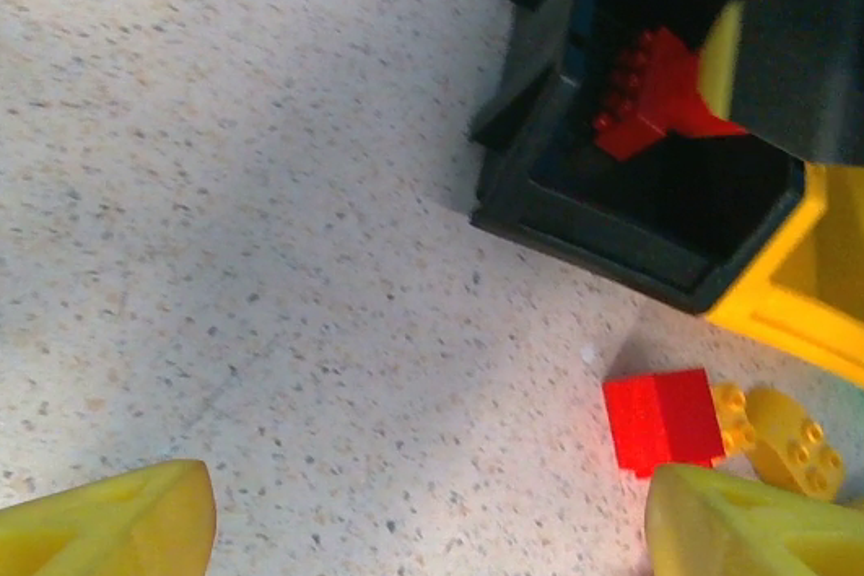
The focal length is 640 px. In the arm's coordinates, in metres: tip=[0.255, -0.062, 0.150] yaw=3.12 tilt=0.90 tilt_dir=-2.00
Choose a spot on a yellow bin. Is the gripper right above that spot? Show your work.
Yellow bin: at (840, 290)
Where the gripper would land: (247, 486)
Error right in the image ≈ 0.310 m
Error up in the image ≈ 0.103 m
Image right, in the arm's axes = (cos(yaw), sin(yaw)) = (cos(3.12), sin(3.12)) = (-1.000, 0.022)
Image up, in the arm's axes = (-sin(yaw), cos(yaw)) = (-0.022, -1.000)
Move = error right · image right + error up · image up = 0.310 · (-1.000, 0.022) + 0.103 · (-0.022, -1.000) = (-0.312, -0.096) m
Goal = tip + move = (0.255, -0.062) + (-0.312, -0.096) = (-0.057, -0.158) m
Length of the move = √((-0.312)² + (-0.096)²) = 0.326 m
Lined up (within 0.02 m)? 0.326 ≥ 0.02, so no
